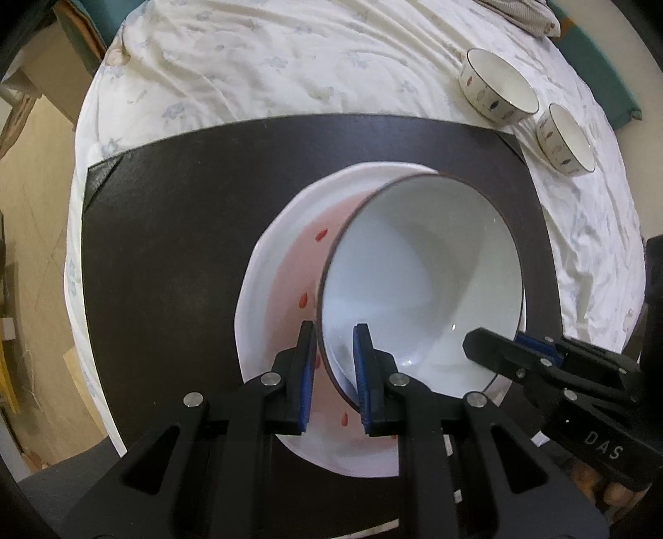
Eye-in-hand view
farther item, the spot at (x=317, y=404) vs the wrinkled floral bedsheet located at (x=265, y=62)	The wrinkled floral bedsheet located at (x=265, y=62)
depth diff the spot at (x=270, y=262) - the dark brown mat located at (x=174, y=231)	-1.1 inches
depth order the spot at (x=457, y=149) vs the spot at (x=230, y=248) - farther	The spot at (x=457, y=149)
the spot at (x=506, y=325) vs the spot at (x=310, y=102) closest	The spot at (x=506, y=325)
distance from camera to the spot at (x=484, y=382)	4.2 inches
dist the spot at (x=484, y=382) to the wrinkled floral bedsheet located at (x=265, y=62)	12.2 inches
